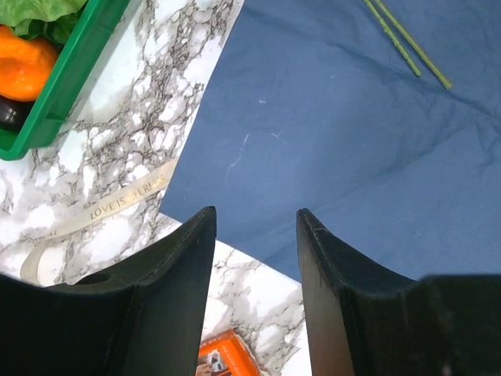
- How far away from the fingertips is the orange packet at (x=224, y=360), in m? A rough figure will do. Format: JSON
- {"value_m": 0.33}
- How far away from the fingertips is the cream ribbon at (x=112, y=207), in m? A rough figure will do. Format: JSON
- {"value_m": 0.35}
